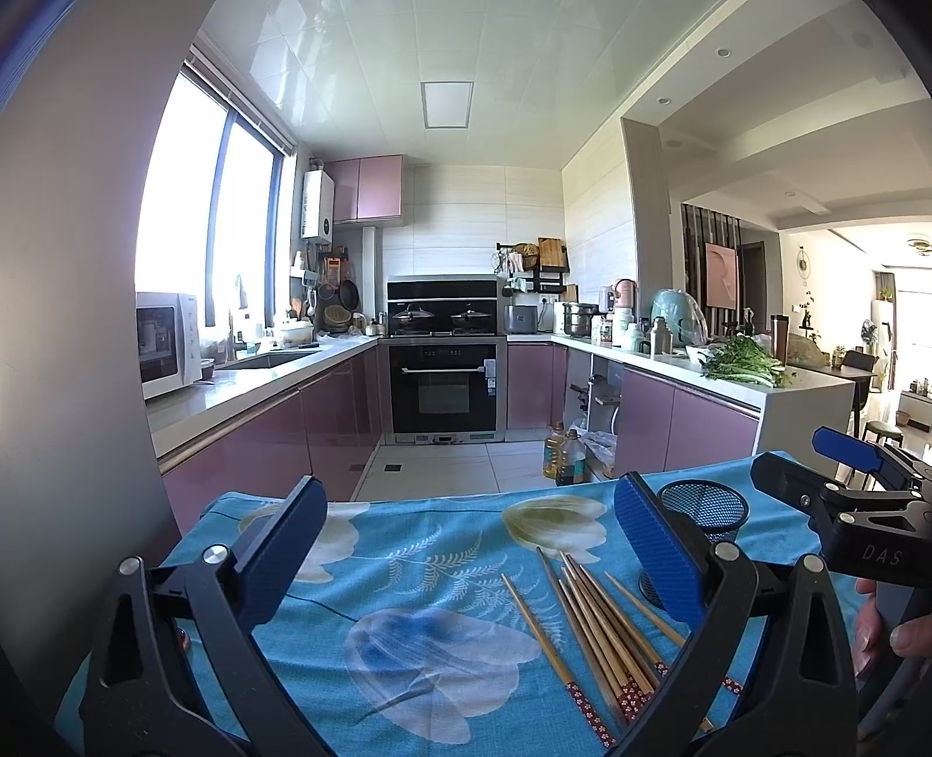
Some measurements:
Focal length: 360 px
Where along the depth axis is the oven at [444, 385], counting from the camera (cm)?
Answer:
Around 254.5 cm.
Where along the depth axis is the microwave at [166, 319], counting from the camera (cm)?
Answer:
Around 62.6 cm.
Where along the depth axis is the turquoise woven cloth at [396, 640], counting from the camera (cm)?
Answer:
Around 22.5 cm.
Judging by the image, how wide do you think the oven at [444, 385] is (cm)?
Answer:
Around 86.8 cm, I'd say.
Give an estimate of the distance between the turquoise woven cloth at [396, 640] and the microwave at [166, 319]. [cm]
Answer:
They're about 85.5 cm apart.
